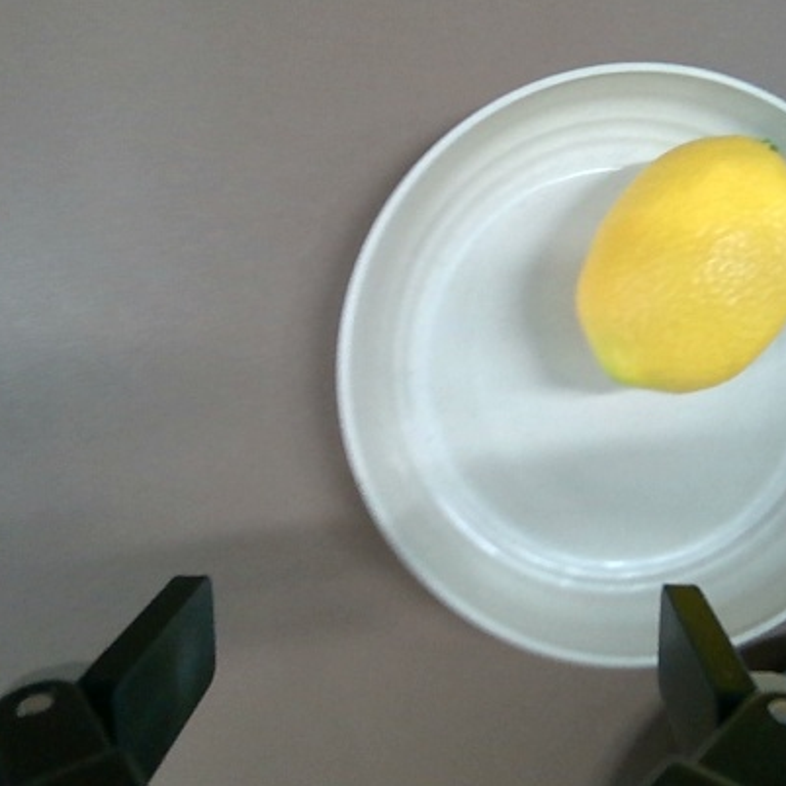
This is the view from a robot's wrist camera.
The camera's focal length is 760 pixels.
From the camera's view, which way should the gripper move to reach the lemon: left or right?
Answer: Right.
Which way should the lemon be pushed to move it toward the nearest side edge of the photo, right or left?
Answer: Right.
